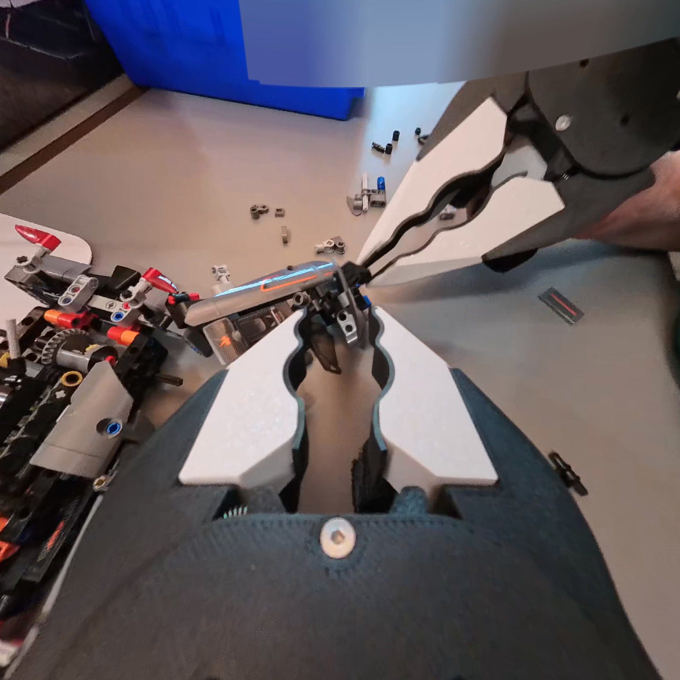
Let me check the distance from pixel (x=621, y=490) to pixel (x=494, y=486).
A) 17.9 cm
B) 39.0 cm
=> A
Give me the direct distance from pixel (x=1, y=306) to pixel (x=170, y=362).
A) 26.3 cm
B) 118.8 cm
C) 55.9 cm
D) 12.4 cm
=> D
What is the depth value of pixel (x=1, y=306)?
A) 9.1 cm
B) 19.3 cm
=> B
Compute the depth of pixel (x=118, y=231) in camera coordinates.
A) 42.5 cm
B) 23.6 cm
=> B
Please give distance of pixel (x=194, y=333) from pixel (x=118, y=231).
A) 7.7 cm
B) 14.7 cm
C) 27.9 cm
=> B
Between pixel (x=494, y=486) and pixel (x=194, y=333), which is at greater depth?
A) pixel (x=494, y=486)
B) pixel (x=194, y=333)
=> B
From the camera, how far is pixel (x=170, y=362)?
A) 12.7 cm
B) 40.1 cm
C) 18.7 cm
D) 27.4 cm
=> C
